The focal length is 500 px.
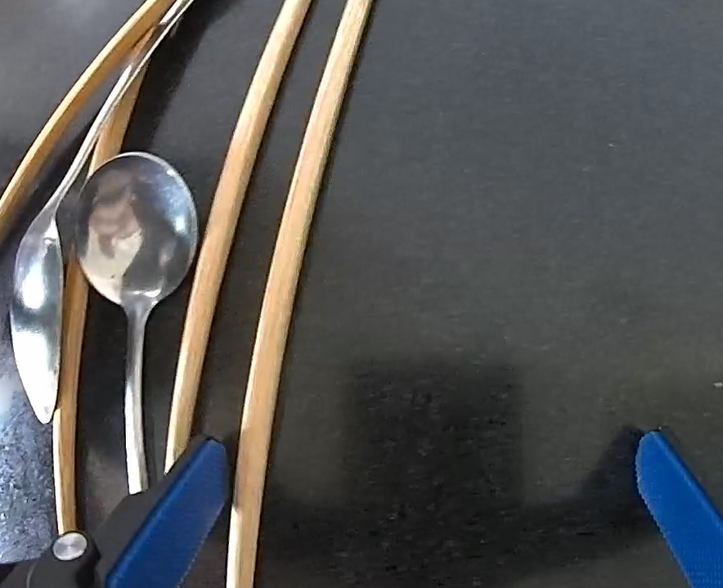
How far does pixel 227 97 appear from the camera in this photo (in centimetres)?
13.3

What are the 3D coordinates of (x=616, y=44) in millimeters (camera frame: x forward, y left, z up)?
(120, -73, 75)

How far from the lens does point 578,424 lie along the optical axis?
0.360 feet

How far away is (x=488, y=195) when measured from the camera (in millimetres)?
118

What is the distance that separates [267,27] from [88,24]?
0.078 metres

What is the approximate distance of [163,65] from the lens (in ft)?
0.460

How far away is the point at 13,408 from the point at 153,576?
0.103 m

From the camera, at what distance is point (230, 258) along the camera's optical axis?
0.420 ft

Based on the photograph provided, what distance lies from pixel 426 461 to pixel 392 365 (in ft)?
0.081

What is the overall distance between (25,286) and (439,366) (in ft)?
0.400

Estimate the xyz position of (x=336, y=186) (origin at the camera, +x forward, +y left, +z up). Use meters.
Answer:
(0.125, 0.007, 0.027)

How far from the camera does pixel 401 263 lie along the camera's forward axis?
0.393ft

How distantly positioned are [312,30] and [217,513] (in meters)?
0.134

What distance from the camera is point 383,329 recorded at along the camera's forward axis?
0.119 meters

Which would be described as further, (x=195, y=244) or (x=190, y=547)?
(x=195, y=244)

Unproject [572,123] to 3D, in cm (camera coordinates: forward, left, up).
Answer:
(11.7, -5.4, 4.5)

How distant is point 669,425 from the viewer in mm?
106

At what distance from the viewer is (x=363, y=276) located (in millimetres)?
121

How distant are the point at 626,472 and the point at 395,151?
10.0 centimetres

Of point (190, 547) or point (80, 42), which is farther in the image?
point (80, 42)
